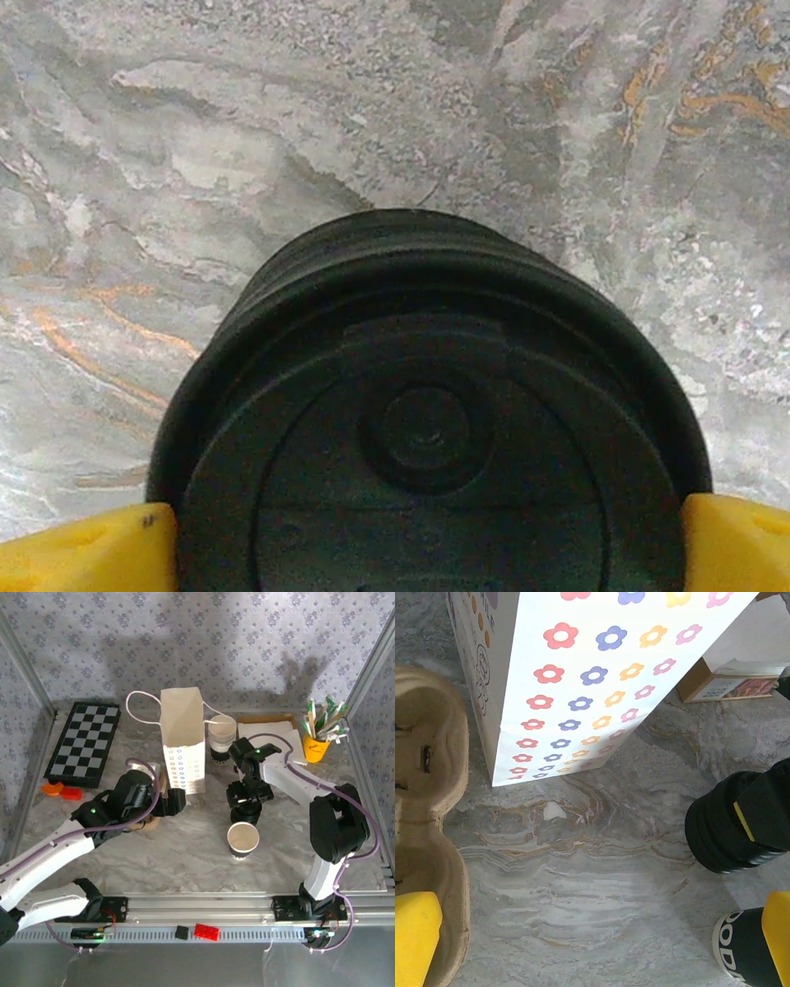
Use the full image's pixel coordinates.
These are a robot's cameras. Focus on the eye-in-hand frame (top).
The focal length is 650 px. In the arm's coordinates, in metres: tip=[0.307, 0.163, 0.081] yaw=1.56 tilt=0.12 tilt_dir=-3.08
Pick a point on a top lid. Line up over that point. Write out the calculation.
Top lid: pixel (429, 534)
Spot straight below the gripper: (429, 531)
Gap right in the image ≈ 0.000 m
Gap up in the image ≈ 0.006 m
Image right, in the arm's axes = (cos(yaw), sin(yaw)) = (cos(1.56), sin(1.56)) = (0.011, 1.000)
Image up, in the arm's axes = (-sin(yaw), cos(yaw)) = (-1.000, 0.011)
Move = gap right × image right + gap up × image up = 0.000 × (0.011, 1.000) + 0.006 × (-1.000, 0.011) = (-0.006, 0.000) m
Goal = tip + move = (0.307, 0.163) + (-0.006, 0.000) = (0.301, 0.163) m
Length of the move = √((-0.006)² + 0.000²) = 0.006 m
Lined up to begin with (within 0.02 m)? 0.006 < 0.02, so yes
